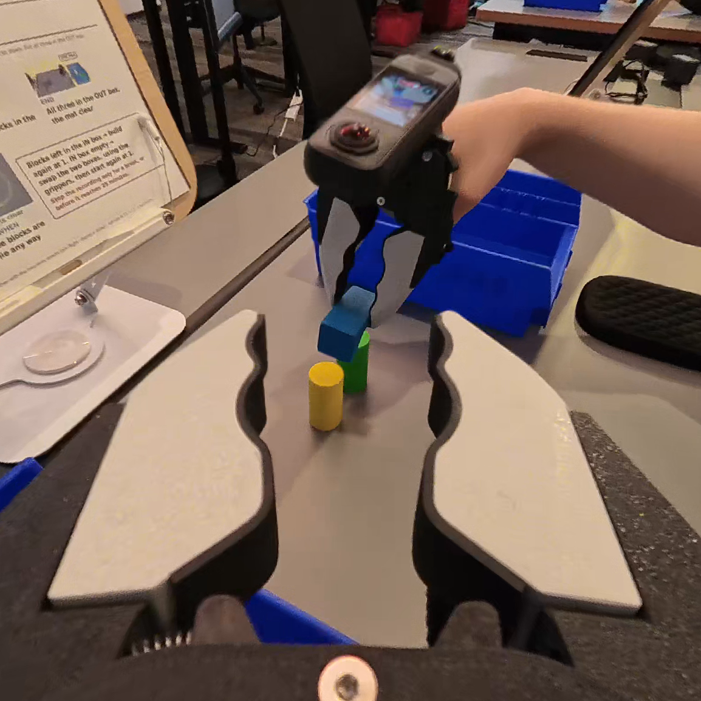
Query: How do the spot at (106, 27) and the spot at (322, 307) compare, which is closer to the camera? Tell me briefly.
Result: The closer one is the spot at (106, 27).
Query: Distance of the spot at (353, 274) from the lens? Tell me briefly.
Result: 0.591 m, roughly.
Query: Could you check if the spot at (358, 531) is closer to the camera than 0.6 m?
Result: Yes.
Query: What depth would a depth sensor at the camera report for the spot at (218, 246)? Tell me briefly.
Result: Estimated at 0.672 m.
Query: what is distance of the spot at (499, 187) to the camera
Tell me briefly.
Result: Depth: 0.650 m.
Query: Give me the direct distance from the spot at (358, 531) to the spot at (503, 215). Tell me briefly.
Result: About 0.479 m.
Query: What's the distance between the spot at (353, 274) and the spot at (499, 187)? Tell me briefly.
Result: The distance is about 0.240 m.
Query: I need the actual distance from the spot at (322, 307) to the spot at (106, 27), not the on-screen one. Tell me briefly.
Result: roughly 0.328 m
